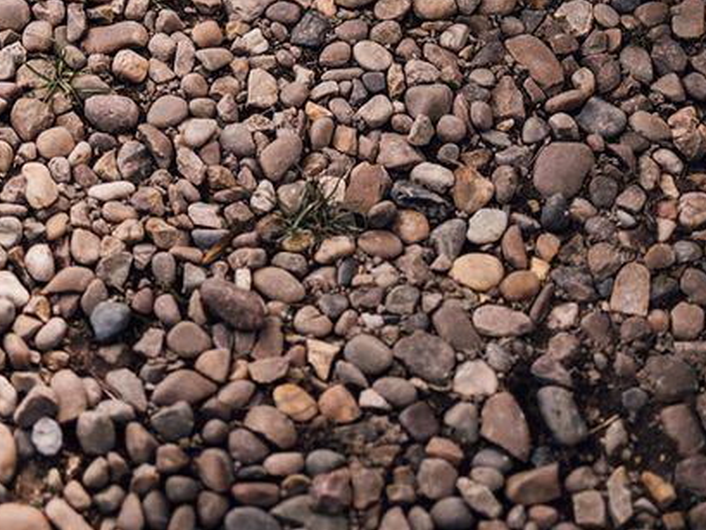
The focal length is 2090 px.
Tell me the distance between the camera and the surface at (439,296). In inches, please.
41.5
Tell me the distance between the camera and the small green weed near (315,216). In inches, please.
42.4
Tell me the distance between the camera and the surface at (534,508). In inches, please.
39.2
